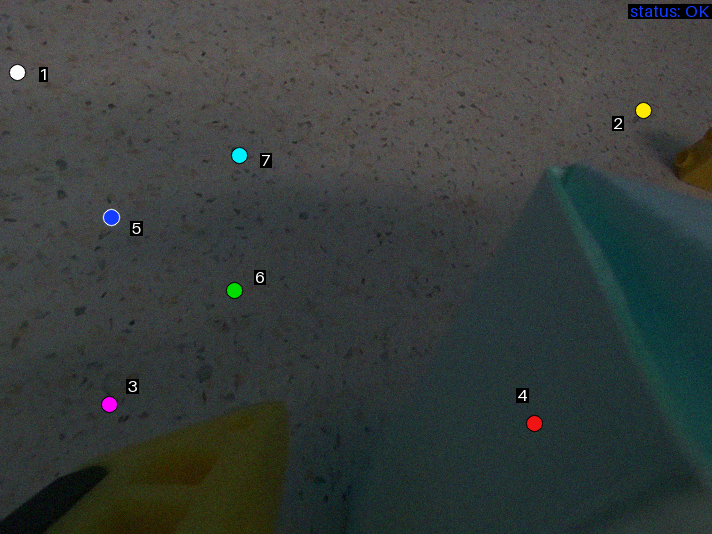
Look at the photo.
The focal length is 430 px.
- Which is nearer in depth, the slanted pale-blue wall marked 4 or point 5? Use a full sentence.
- Of the slanted pale-blue wall marked 4 and point 5, the one in front from the camera's view is the slanted pale-blue wall marked 4.
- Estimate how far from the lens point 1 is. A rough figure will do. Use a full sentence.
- Relative to the camera, point 1 sits at a depth of 151 millimetres.
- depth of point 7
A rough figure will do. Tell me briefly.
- Point 7 lies at roughly 159 millimetres from the camera.
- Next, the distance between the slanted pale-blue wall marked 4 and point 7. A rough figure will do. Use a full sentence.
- The Euclidean distance from the slanted pale-blue wall marked 4 to point 7 measures 137 millimetres.
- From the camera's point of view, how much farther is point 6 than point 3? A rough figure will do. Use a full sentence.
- Point 6 is more remote from the camera than point 3 by 23 millimetres.
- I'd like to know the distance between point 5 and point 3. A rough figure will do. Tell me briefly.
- Straight-line distance, point 5 to point 3: 58 millimetres.
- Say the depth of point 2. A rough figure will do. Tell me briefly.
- Point 2 appears at a camera distance of 246 millimetres.
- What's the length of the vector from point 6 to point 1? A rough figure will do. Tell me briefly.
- Between point 6 and point 1, the distance is 112 millimetres.
